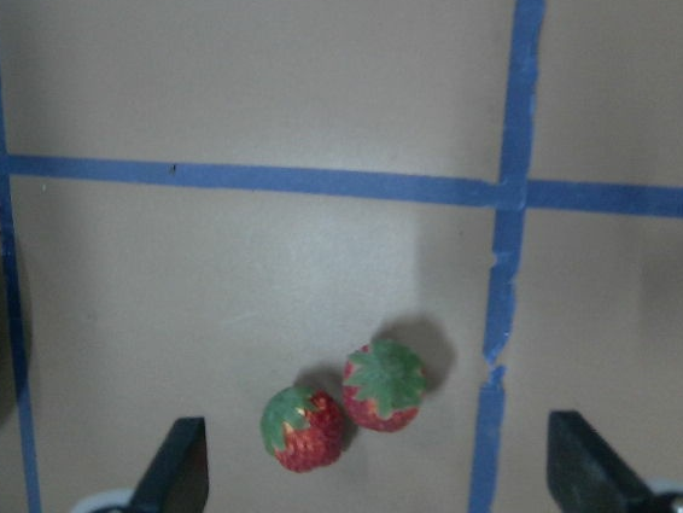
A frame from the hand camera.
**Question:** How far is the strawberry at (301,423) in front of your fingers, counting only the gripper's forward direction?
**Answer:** 4.8 centimeters

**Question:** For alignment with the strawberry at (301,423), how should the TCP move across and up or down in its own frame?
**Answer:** Left by 2.4 centimeters; down by 2.2 centimeters

